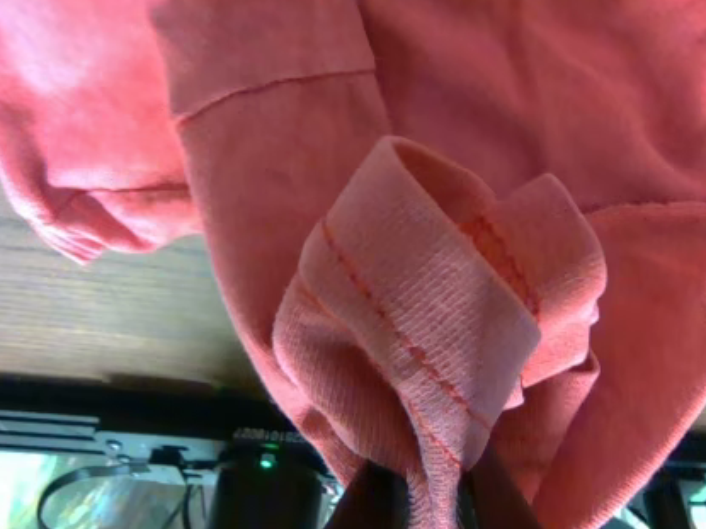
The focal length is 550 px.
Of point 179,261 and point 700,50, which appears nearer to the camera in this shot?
point 700,50

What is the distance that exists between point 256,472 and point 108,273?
0.477ft

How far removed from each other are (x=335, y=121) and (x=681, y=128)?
115mm

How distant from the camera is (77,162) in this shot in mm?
184

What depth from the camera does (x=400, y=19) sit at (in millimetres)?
159

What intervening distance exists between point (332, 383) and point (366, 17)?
11.4 cm

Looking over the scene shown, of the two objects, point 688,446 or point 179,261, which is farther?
point 688,446

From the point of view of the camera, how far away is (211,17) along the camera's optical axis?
0.501 feet

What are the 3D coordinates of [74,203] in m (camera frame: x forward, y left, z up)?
(0.192, 0.089, 0.020)

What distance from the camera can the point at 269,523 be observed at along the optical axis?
323 millimetres

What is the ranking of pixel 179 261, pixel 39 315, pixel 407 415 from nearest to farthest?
pixel 407 415, pixel 179 261, pixel 39 315

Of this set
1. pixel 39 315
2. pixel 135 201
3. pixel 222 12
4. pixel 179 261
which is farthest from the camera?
pixel 39 315

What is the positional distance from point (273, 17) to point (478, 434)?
0.123 metres

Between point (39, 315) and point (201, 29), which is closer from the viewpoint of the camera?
point (201, 29)

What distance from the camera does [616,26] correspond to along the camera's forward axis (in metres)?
0.155

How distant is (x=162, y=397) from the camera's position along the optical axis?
1.140 feet

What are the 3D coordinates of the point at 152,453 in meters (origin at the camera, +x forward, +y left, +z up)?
(0.344, 0.116, -0.111)

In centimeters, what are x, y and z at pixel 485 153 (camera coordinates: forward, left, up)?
(18.0, -4.4, 3.7)

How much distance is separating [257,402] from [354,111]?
0.227 metres

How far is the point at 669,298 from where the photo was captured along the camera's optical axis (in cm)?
18.5

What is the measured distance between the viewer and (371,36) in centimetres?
16.2

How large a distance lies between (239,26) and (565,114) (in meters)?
0.102

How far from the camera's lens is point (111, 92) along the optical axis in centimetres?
17.4
